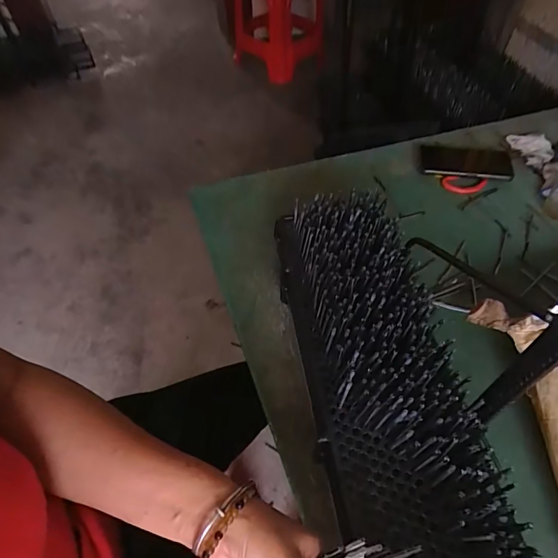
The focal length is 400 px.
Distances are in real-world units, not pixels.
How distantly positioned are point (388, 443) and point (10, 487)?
29.1 cm

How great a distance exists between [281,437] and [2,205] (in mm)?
1755

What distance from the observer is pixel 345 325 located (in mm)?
391

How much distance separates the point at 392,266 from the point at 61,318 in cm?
123.6

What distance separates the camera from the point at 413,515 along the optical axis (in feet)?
1.05

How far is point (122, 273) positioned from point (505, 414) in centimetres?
135.6

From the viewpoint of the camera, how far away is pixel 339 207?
0.50 m

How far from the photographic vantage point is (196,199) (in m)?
0.73

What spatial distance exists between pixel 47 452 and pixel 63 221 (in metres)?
1.65

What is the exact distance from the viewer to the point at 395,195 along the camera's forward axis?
71.8cm

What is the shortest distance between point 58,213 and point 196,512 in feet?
5.89

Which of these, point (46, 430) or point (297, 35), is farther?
point (297, 35)

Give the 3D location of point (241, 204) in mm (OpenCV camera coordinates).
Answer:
(-63, -126, 714)

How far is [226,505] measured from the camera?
275 millimetres

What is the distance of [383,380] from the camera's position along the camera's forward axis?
35.2 centimetres

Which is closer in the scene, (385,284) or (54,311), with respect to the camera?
(385,284)

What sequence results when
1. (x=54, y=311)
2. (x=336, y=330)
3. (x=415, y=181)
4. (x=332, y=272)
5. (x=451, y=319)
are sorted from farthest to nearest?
(x=54, y=311)
(x=415, y=181)
(x=451, y=319)
(x=332, y=272)
(x=336, y=330)

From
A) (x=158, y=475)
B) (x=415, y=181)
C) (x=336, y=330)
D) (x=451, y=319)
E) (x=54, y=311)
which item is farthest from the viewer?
(x=54, y=311)

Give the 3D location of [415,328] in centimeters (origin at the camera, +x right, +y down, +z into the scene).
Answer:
(13.4, 4.9, 38.5)

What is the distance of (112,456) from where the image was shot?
308mm

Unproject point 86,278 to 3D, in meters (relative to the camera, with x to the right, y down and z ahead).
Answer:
(-0.638, 0.002, 1.395)

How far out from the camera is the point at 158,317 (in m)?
1.28

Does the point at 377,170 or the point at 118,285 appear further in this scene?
the point at 118,285
